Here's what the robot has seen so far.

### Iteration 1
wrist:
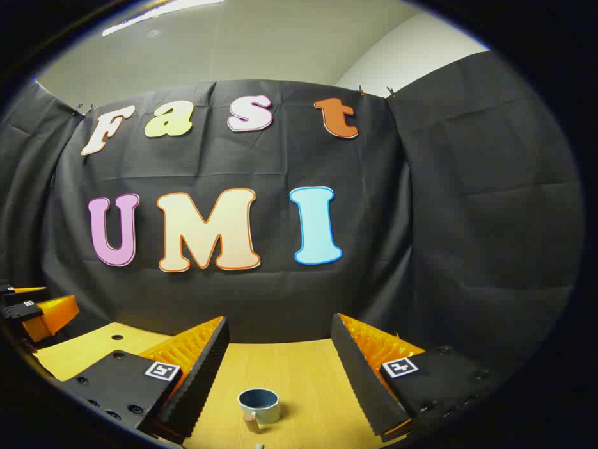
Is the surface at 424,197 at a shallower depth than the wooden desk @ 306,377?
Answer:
no
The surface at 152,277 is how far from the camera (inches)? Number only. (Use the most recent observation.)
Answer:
22.0

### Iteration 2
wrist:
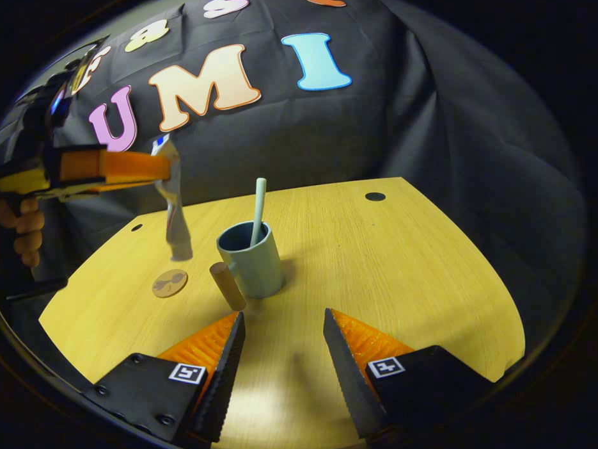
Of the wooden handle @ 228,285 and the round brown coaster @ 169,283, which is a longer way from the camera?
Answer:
round brown coaster
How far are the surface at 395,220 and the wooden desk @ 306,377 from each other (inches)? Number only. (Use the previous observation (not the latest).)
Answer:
29.3
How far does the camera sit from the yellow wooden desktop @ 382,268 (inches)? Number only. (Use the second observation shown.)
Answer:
11.8
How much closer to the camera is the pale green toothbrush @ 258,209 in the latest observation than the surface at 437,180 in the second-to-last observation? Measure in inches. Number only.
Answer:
17.0
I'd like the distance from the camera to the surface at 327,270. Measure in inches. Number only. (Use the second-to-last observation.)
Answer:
27.7
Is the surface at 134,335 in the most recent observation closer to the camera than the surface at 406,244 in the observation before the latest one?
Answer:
yes
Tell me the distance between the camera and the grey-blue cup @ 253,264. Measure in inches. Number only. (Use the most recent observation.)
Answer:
9.8
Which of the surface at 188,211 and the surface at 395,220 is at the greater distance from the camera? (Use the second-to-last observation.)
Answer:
surface at 395,220
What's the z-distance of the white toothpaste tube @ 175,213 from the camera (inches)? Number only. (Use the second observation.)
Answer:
7.1
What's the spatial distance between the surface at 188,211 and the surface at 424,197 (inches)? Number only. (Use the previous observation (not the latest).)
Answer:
37.4
